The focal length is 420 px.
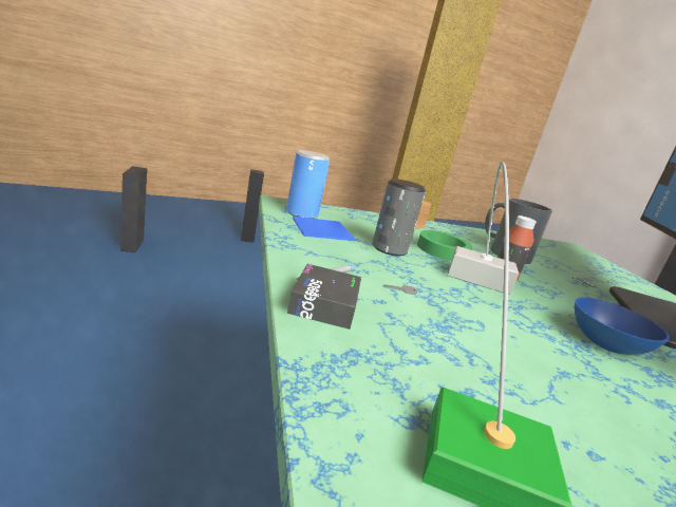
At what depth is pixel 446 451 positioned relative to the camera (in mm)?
281

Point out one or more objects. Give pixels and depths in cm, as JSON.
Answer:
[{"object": "can", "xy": [307, 184], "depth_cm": 78.7}, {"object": "bowl", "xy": [620, 322], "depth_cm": 59.8}, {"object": "tile", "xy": [322, 228], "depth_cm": 76.7}]

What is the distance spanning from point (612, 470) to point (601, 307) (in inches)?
12.86

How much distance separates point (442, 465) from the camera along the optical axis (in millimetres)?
280

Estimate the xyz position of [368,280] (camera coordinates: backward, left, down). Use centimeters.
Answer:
(-60.0, -4.3, 3.9)

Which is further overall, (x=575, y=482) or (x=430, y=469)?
(x=575, y=482)

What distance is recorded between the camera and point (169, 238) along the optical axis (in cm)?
220.9

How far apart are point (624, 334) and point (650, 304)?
0.304m

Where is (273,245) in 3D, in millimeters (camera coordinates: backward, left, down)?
(-648, 101, -12)

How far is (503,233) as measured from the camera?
849 mm

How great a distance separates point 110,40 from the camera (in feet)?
7.843

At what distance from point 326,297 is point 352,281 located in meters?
0.063

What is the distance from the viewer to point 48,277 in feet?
5.302

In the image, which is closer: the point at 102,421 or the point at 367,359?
the point at 367,359

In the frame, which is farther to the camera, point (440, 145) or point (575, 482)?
point (440, 145)

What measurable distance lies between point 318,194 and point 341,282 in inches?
13.36

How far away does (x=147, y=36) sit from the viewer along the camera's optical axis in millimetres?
2455

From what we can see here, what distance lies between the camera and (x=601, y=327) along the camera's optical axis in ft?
1.733
